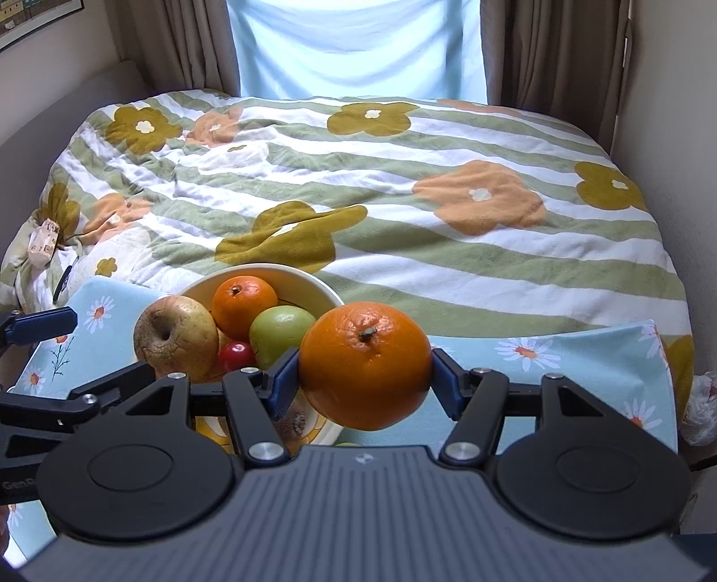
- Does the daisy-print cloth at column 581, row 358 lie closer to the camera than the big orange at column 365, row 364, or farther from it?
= farther
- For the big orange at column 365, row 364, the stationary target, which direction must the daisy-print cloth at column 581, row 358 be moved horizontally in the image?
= left
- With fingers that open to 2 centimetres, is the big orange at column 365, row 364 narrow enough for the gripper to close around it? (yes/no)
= no
